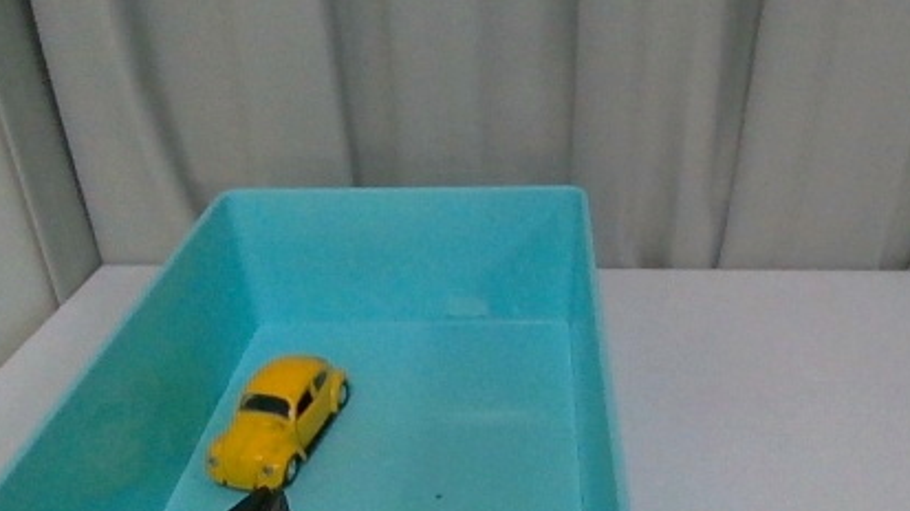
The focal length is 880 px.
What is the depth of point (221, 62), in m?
0.59
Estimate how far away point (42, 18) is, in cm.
57.1
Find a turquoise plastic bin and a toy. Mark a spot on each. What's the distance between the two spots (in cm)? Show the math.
Turquoise plastic bin: at (457, 505), depth ≈ 46.1 cm
Toy: at (296, 395), depth ≈ 47.4 cm
Offset in the image plane ≈ 10.5 cm
Depth offset = 47.4 − 46.1 = 1.3 cm
Distance = √(offset in the image plane² + depth offset²) = √(10.5² + 1.3²) = 10.6 cm
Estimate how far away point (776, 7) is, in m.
0.57
